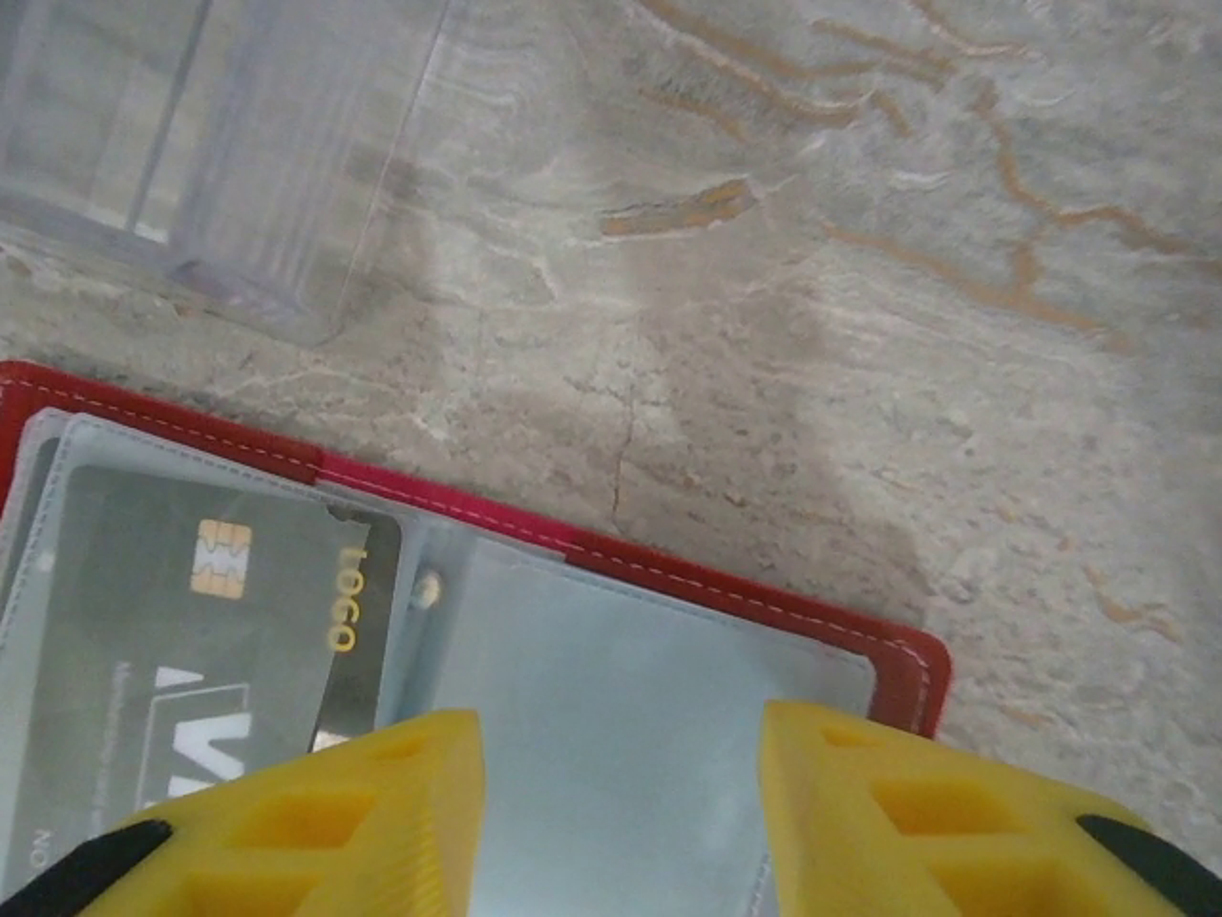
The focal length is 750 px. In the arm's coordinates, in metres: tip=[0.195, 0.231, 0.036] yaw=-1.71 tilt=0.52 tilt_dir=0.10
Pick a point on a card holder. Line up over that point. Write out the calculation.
Card holder: at (631, 669)
Going straight down, the gripper lands at: (640, 697)
Offset right in the image ≈ -0.002 m
Offset up in the image ≈ 0.004 m
Image right, in the arm's axes = (cos(yaw), sin(yaw)) = (cos(-1.71), sin(-1.71)) = (-0.139, -0.990)
Image up, in the arm's axes = (-sin(yaw), cos(yaw)) = (0.990, -0.139)
Move = offset right × image right + offset up × image up = -0.002 × (-0.139, -0.990) + 0.004 × (0.990, -0.139) = (0.004, 0.001) m
New position = tip + move = (0.195, 0.231) + (0.004, 0.001) = (0.199, 0.232) m
Length of the move = √(0.004² + 0.001²) = 0.004 m
Lined up before the move (within 0.02 m)? 0.004 < 0.02, so yes
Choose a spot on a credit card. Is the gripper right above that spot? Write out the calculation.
Credit card: at (191, 650)
Going straight down, the gripper lands at: (640, 697)
Offset right in the image ≈ -0.067 m
Offset up in the image ≈ 0.009 m
Image right, in the arm's axes = (cos(yaw), sin(yaw)) = (cos(-1.71), sin(-1.71)) = (-0.139, -0.990)
Image up, in the arm's axes = (-sin(yaw), cos(yaw)) = (0.990, -0.139)
Move = offset right × image right + offset up × image up = -0.067 × (-0.139, -0.990) + 0.009 × (0.990, -0.139) = (0.018, 0.065) m
New position = tip + move = (0.195, 0.231) + (0.018, 0.065) = (0.213, 0.296) m
Length of the move = √(0.018² + 0.065²) = 0.067 m
Lined up (within 0.02 m)? 0.067 ≥ 0.02, so no
